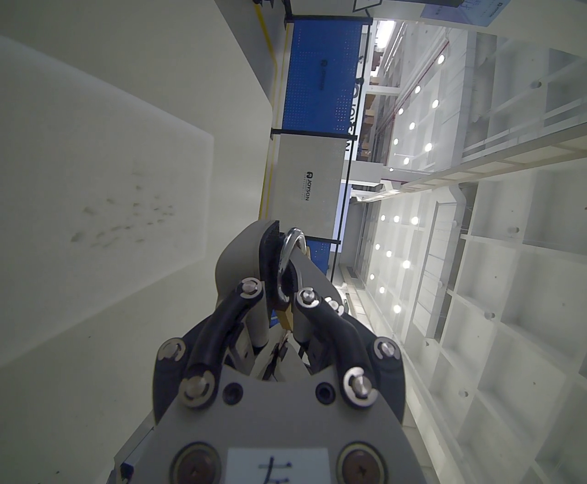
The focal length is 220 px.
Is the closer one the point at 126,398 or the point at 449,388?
the point at 126,398

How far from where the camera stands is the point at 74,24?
0.12 m

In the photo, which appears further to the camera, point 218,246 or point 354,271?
point 354,271

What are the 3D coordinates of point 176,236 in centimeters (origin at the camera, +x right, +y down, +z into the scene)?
(-14.8, -0.7, 29.5)

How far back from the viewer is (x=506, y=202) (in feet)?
11.90

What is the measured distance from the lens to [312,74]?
262.6cm

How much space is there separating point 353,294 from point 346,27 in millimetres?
6368

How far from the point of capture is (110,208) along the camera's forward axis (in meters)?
0.19

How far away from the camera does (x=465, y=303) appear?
4.23 meters

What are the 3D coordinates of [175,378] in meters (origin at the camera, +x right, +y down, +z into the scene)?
(-0.034, 0.042, 0.066)

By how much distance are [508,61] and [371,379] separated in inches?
234.42

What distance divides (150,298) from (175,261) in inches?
2.32

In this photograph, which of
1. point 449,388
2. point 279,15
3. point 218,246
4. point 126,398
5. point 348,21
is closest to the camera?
point 126,398

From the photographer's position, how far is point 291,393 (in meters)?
0.06

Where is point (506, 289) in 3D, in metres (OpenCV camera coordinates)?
(3.697, 0.796, 3.429)

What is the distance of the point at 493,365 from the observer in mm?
3511

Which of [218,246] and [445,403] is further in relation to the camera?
[445,403]

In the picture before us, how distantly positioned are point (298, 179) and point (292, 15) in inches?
78.33

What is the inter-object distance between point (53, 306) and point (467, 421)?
595.6 centimetres

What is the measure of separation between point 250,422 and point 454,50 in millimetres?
6804

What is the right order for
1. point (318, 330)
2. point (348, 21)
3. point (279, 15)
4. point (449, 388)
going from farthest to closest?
point (449, 388) > point (348, 21) > point (279, 15) > point (318, 330)

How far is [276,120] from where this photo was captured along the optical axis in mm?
2789

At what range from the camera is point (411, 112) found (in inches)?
222.85
